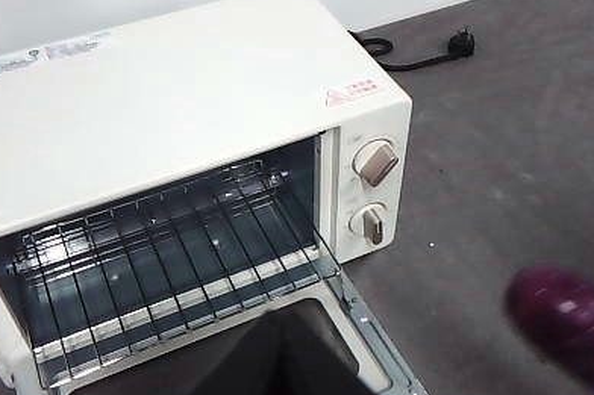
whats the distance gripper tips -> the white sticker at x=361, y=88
Distance from the fingertips to the white sticker at x=361, y=88: 16.9 inches.
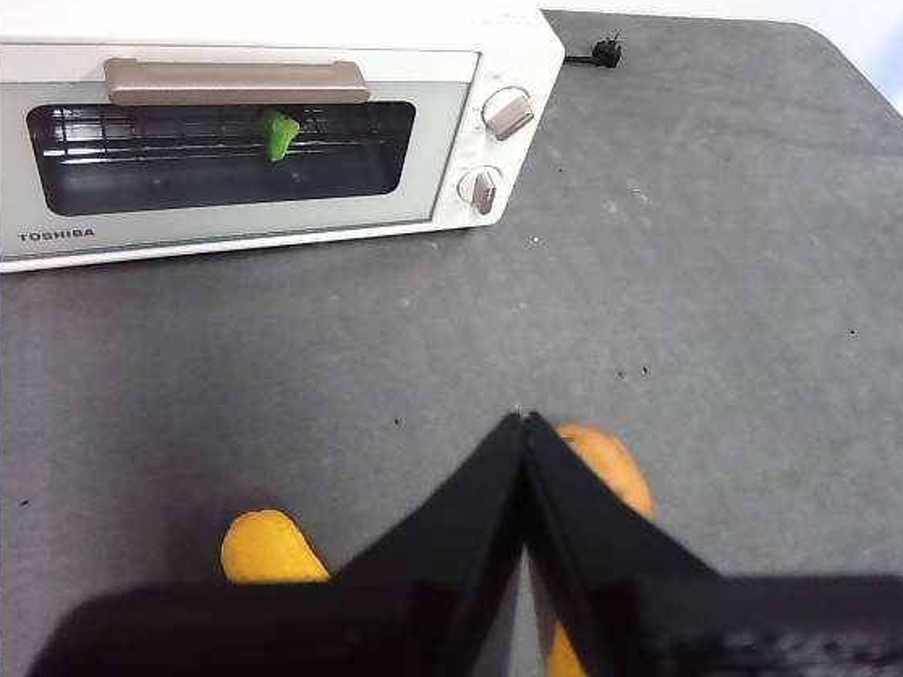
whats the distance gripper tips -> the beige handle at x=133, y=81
Distance from the fingertips to the beige handle: 13.5 inches.
